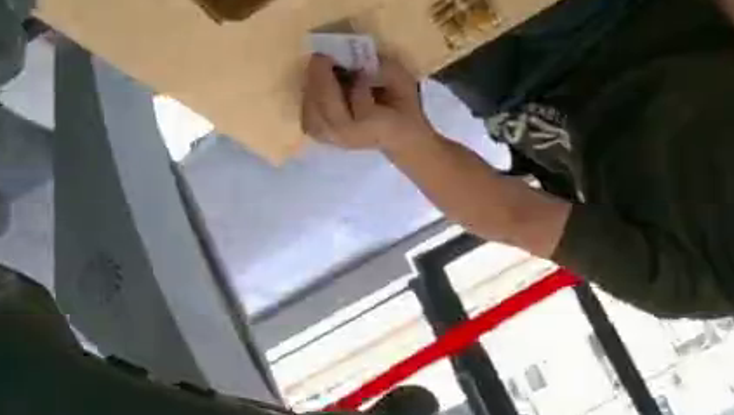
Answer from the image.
What depth does the camera see the spot at pixel (435, 287) at? Roughly is fine.
396 cm.
Is the spot at pixel (317, 171) nearer the camera than the card seen at (341, 51), or is it the reverse?
The card seen at (341, 51).
For the log: distance between the spot at pixel (94, 289) and the card seen at (341, 51)? Roughly is fine.
98 cm.
